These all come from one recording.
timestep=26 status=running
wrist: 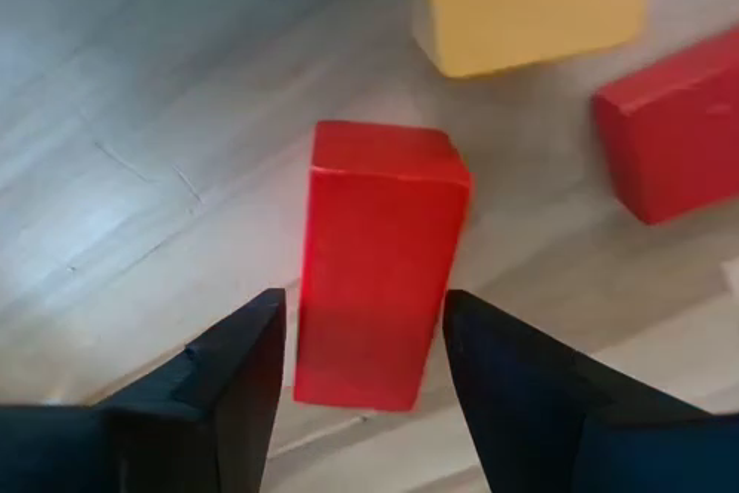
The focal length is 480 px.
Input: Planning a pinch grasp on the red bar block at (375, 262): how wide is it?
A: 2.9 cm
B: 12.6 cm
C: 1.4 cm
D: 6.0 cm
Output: A
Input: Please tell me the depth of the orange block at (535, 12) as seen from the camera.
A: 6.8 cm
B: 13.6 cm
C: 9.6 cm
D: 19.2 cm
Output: A
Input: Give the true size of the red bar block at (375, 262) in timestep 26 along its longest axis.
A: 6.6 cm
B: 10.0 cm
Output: A
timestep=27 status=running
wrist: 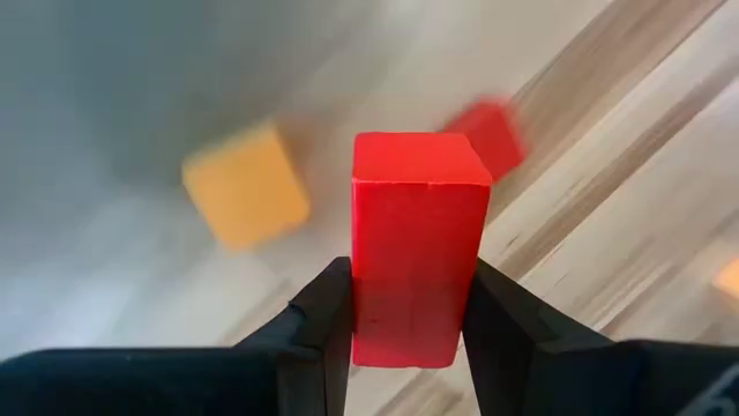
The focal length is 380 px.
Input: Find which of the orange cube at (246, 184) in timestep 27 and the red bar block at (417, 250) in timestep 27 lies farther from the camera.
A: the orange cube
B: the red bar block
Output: A
